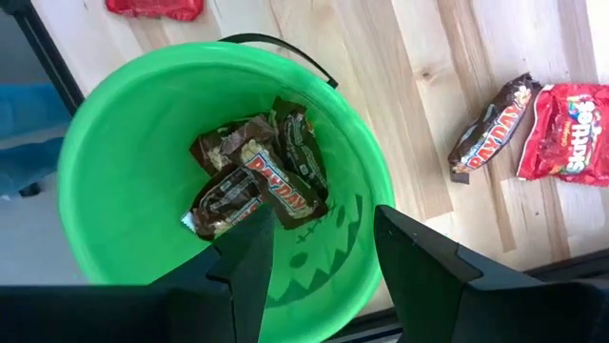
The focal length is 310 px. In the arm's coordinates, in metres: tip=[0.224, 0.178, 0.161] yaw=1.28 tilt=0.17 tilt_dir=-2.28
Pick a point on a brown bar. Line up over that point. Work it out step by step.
Brown bar: at (491, 124)
Where the gripper would land: (345, 135)
Gap right in the picture ~ 0.109 m
Gap up in the picture ~ 0.015 m
Picture right, in the arm's axes = (cos(yaw), sin(yaw)) = (cos(1.28), sin(1.28)) = (0.287, 0.958)
Picture up, in the arm's axes = (-sin(yaw), cos(yaw)) = (-0.958, 0.287)
Move = gap right * picture right + gap up * picture up = 0.109 * (0.287, 0.958) + 0.015 * (-0.958, 0.287) = (0.017, 0.109) m
Target = tip + move = (0.224, 0.178) + (0.017, 0.109) = (0.241, 0.287) m
Distance to move = sqrt(0.017**2 + 0.109**2) = 0.110 m
Lined up already (within 0.02 m)? 0.110 >= 0.02, so no
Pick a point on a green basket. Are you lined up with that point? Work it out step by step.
Green basket: at (123, 162)
Where the gripper would land: (345, 135)
Gap right in the picture ~ -0.125 m
Gap up in the picture ~ 0.001 m
Picture right, in the arm's axes = (cos(yaw), sin(yaw)) = (cos(1.28), sin(1.28)) = (0.287, 0.958)
Picture up, in the arm's axes = (-sin(yaw), cos(yaw)) = (-0.958, 0.287)
Move = gap right * picture right + gap up * picture up = -0.125 * (0.287, 0.958) + 0.001 * (-0.958, 0.287) = (-0.037, -0.119) m
Target = tip + move = (0.224, 0.178) + (-0.037, -0.119) = (0.187, 0.059) m
Distance to move = sqrt((-0.037)**2 + (-0.119)**2) = 0.125 m
Lined up (within 0.02 m)? 0.125 >= 0.02, so no
